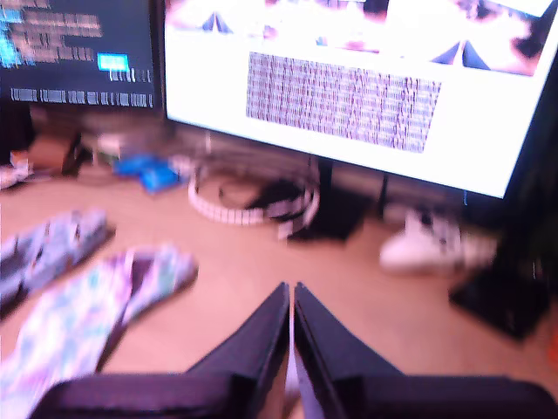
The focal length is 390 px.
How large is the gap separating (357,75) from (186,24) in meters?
0.28

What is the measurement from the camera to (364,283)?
0.51m

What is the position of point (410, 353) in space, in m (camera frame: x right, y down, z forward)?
(0.131, 0.147, 0.414)

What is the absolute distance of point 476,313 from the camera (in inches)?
18.05

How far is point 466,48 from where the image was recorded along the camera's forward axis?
0.44 metres

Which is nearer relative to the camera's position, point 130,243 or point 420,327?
point 420,327

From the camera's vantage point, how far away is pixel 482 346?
42.6cm

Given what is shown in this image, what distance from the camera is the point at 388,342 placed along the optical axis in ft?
1.39

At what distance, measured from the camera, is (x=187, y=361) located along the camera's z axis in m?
0.39

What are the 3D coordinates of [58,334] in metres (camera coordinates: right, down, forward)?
(-0.226, 0.123, 0.396)

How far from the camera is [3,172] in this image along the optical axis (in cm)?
67.4

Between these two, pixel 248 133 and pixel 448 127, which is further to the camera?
pixel 248 133

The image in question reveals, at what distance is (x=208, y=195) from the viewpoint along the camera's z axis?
685 millimetres

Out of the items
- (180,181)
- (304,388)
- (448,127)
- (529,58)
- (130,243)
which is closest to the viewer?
(304,388)

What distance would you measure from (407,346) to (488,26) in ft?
1.16

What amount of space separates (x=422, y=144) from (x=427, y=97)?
5.7cm

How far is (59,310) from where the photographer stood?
1.348 feet

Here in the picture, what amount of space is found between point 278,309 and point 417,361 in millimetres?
349

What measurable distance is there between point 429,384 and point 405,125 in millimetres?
483

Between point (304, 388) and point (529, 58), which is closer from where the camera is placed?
point (304, 388)

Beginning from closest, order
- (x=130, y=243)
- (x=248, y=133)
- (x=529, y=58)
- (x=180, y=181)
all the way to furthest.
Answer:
(x=529, y=58), (x=130, y=243), (x=248, y=133), (x=180, y=181)

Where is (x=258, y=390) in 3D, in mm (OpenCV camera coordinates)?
(-5, 34, 75)

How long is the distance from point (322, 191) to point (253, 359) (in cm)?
61.6
